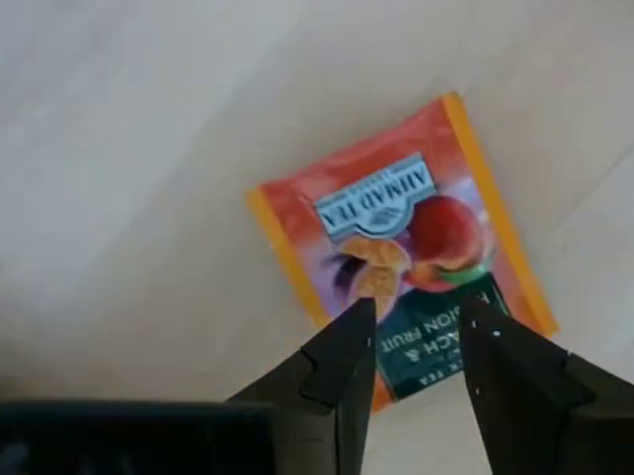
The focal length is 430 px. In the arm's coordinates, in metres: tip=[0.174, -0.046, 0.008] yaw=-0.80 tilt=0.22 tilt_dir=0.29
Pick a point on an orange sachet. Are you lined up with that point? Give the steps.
Orange sachet: pixel (400, 244)
Where the gripper would land: (394, 299)
Offset right in the image ≈ 0.002 m
Offset up in the image ≈ 0.016 m
Image right, in the arm's axes = (cos(yaw), sin(yaw)) = (cos(-0.80), sin(-0.80)) = (0.697, -0.717)
Image up, in the arm's axes = (-sin(yaw), cos(yaw)) = (0.717, 0.697)
Move = offset right × image right + offset up × image up = 0.002 × (0.697, -0.717) + 0.016 × (0.717, 0.697) = (0.013, 0.010) m
Target = tip + move = (0.174, -0.046) + (0.013, 0.010) = (0.187, -0.036) m
Distance to move = √(0.013² + 0.010²) = 0.016 m
Lined up (within 0.02 m)? 0.016 < 0.02, so yes
